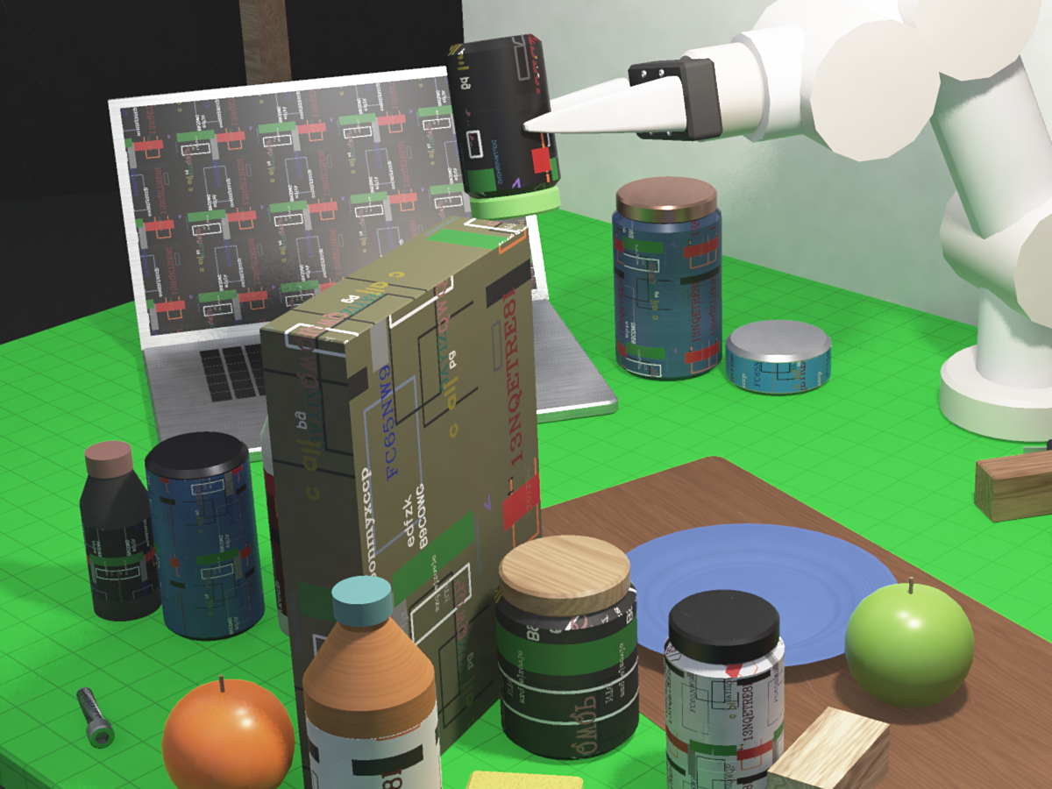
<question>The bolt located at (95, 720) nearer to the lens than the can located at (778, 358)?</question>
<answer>yes</answer>
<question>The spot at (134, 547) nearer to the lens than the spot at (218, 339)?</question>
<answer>yes</answer>
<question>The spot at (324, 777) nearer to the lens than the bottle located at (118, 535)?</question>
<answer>yes</answer>
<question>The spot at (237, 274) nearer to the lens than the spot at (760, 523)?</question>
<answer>no</answer>
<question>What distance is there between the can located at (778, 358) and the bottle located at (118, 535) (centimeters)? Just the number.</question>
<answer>57</answer>
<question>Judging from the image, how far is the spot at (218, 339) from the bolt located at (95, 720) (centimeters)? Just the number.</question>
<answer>61</answer>
